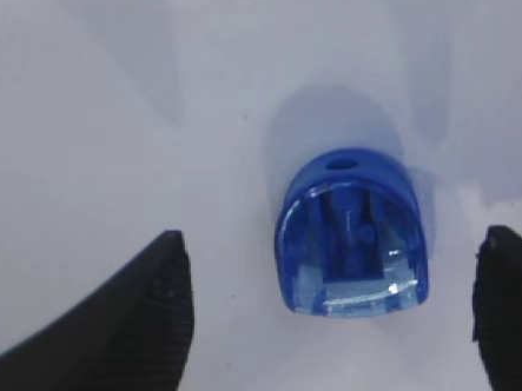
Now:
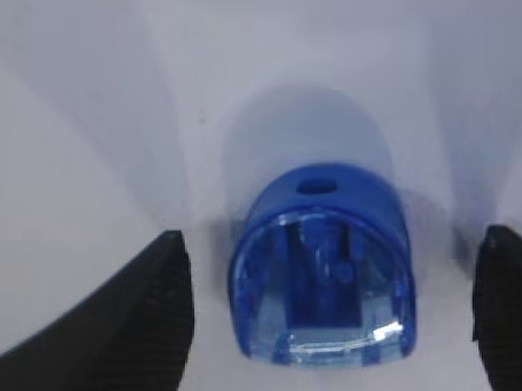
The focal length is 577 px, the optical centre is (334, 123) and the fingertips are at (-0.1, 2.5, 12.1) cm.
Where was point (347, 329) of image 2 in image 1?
[372, 281]
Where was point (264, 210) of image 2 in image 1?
[300, 186]
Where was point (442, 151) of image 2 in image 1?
[443, 134]
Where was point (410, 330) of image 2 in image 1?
[424, 282]
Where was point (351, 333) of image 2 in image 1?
[376, 286]
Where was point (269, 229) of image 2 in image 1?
[305, 199]
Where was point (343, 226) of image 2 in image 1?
[365, 192]
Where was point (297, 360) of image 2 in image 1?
[332, 311]
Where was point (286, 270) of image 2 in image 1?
[321, 233]
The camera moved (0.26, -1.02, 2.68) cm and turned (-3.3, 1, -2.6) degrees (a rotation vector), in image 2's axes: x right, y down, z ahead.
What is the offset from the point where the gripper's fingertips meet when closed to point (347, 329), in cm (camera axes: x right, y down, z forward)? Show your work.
In image 1: (372, 281)
Lens distortion: small
Corrected for the turn = (372, 281) rotated by (3.3, -1, 2.6) degrees = (355, 247)
Disparity in y = 247 - 329 = -82 px
Pixels from centre = 247 - 123 = 124 px
Depth = (focal length * move down - pixels from centre * move ahead) / disparity = (577 * (-1.02) - 124 * 2.68) / (-82) = (-588.54 - 332.32) / (-82) = -920.86 / (-82) = 11.2 cm
Right of the camera = (x - centre x) * depth / focal length = (347 - 334) * 11.2 / 577 = 0.3 cm
Down from the camera = (y - centre y) * depth / focal length = (329 - 123) * 11.2 / 577 = 4.0 cm
Offset = (right, down, depth) - fingertips = (0.3, 4.0, 11.2) - (-0.1, 2.5, 12.1) = (0.4, 1.5, -0.9) cm
Is that point where the fingertips would close? yes
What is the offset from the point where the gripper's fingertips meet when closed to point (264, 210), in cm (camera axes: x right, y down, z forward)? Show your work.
In image 1: (300, 186)
Lens distortion: small
Corrected for the turn = (300, 186) rotated by (3.3, -1, 2.6) degrees = (288, 151)
Disparity in y = 151 - 210 = -59 px
Pixels from centre = 151 - 123 = 28 px
Depth = (focal length * move down - pixels from centre * move ahead) / disparity = (577 * (-1.02) - 28 * 2.68) / (-59) = (-588.54 - 75.04) / (-59) = -663.58 / (-59) = 11.2 cm
Right of the camera = (x - centre x) * depth / focal length = (264 - 334) * 11.2 / 577 = -1.4 cm
Down from the camera = (y - centre y) * depth / focal length = (210 - 123) * 11.2 / 577 = 1.7 cm
Offset = (right, down, depth) - fingertips = (-1.4, 1.7, 11.2) - (-0.1, 2.5, 12.1) = (-1.3, -0.8, -0.9) cm
Is that point where the fingertips would close? maybe
